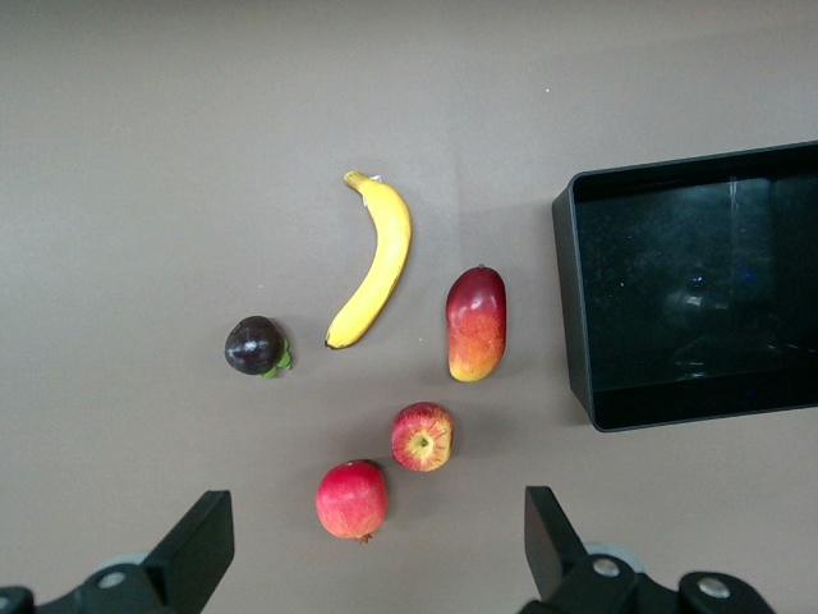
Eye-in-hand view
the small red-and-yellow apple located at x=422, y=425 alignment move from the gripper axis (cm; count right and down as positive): 1.9, 8.3
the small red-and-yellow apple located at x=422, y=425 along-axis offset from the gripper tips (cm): 33.8
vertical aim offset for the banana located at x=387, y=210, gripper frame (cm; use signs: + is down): -13.7
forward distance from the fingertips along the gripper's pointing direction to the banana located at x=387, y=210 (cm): 36.5
